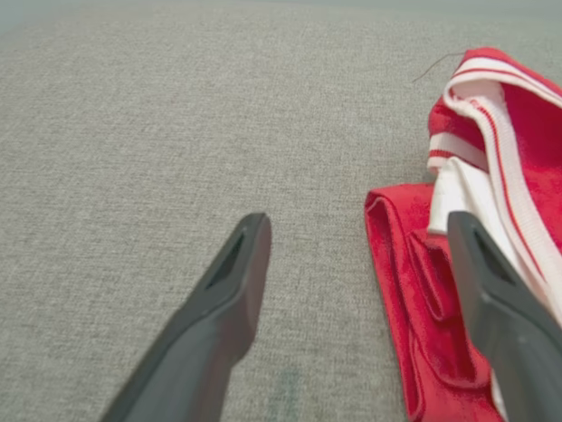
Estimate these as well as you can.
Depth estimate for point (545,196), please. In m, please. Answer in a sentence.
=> The distance from the camera to point (545,196) is 0.142 meters.
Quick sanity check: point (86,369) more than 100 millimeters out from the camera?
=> yes
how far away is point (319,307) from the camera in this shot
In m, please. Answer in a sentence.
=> The distance between the lens and point (319,307) is 0.161 meters.
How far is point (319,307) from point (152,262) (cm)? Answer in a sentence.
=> The distance separating point (319,307) and point (152,262) is roughly 6.9 centimeters.
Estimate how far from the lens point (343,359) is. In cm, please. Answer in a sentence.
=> Along the camera's viewing axis, point (343,359) is 14.8 centimeters out.
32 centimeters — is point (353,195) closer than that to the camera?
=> yes
